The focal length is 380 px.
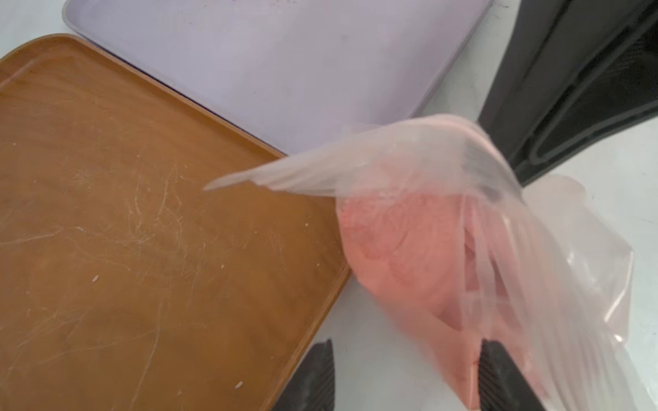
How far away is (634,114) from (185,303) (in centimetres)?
21.0

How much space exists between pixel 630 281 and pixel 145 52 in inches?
13.39

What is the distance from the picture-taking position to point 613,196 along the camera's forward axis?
0.18 meters

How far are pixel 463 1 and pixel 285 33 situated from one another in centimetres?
13.3

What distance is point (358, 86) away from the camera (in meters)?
0.24

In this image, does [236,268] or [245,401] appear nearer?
[245,401]

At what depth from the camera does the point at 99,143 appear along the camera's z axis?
27.9cm

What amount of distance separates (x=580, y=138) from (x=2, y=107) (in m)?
0.37

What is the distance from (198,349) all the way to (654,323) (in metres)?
0.21

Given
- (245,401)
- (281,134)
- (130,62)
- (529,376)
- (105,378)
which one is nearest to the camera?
(529,376)

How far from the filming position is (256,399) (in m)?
0.19

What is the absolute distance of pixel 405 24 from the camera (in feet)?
0.84

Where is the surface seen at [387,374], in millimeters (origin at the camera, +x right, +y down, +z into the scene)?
(28, 70, 182)

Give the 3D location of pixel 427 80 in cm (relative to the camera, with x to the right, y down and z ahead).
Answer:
(6.4, -7.6, 23.4)

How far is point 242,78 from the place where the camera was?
0.891 feet

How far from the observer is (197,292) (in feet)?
0.72

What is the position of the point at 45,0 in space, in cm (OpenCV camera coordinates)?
(-24.2, -17.0, 37.2)

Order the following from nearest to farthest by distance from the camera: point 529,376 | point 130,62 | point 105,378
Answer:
point 529,376 < point 105,378 < point 130,62

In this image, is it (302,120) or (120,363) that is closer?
(120,363)

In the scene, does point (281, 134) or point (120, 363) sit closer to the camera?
point (120, 363)

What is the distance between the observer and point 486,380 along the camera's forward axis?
89 mm

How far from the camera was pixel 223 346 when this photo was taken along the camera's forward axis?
8.10 inches

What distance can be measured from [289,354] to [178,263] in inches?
3.05
